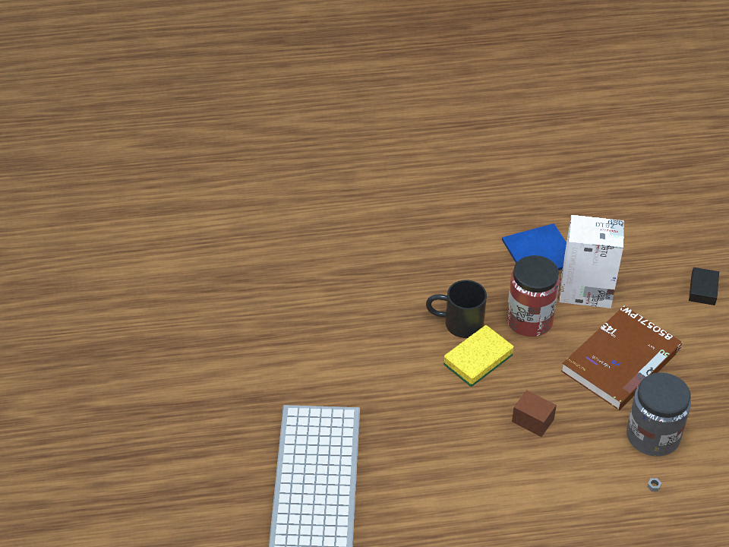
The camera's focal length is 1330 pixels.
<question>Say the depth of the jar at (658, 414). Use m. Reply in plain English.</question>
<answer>Relative to the camera, the jar at (658, 414) sits at a depth of 2.11 m.</answer>
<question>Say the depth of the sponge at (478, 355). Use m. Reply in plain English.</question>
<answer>Relative to the camera, the sponge at (478, 355) sits at a depth of 2.31 m.</answer>
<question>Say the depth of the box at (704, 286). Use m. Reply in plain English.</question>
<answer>Relative to the camera, the box at (704, 286) sits at a depth of 2.42 m.</answer>
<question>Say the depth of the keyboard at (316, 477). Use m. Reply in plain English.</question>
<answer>Relative to the camera, the keyboard at (316, 477) sits at a depth of 2.15 m.</answer>
